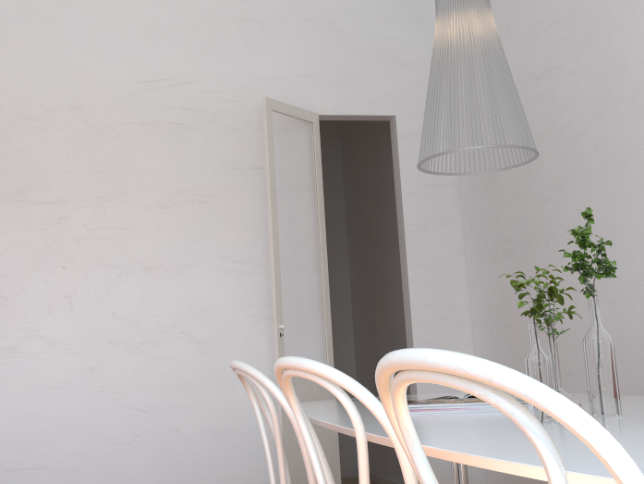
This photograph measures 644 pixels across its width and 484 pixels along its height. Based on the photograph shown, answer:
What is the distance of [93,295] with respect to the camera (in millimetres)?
3973

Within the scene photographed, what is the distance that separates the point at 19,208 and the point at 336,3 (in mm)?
2035

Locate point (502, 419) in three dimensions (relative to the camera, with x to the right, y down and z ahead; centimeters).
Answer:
(36, 36, 170)

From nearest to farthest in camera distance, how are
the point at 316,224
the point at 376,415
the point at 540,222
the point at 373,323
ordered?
the point at 376,415 < the point at 540,222 < the point at 316,224 < the point at 373,323

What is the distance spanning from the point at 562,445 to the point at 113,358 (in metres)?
3.07

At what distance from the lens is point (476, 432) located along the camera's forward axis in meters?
1.46

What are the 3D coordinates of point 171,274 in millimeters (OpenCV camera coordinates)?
(-757, 163, 4079)

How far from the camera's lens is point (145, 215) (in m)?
4.09

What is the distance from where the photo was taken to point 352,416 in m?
1.37

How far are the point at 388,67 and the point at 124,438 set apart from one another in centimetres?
240

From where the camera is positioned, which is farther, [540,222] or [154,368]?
[154,368]

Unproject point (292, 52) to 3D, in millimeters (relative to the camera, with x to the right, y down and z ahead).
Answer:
(-161, -1027, 4418)

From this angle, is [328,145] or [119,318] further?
[328,145]

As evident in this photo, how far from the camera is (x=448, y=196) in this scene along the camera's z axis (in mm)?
4515

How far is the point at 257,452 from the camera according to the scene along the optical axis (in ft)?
13.3

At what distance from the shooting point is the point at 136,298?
4.02 meters

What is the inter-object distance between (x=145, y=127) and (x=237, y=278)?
0.91 meters

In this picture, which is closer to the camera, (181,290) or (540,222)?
(540,222)

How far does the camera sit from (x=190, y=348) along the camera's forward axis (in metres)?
4.05

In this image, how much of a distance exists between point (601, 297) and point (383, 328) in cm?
266

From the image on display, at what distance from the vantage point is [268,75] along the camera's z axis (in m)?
4.37

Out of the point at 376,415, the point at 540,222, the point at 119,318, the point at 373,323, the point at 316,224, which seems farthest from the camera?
the point at 373,323

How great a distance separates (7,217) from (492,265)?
2417mm
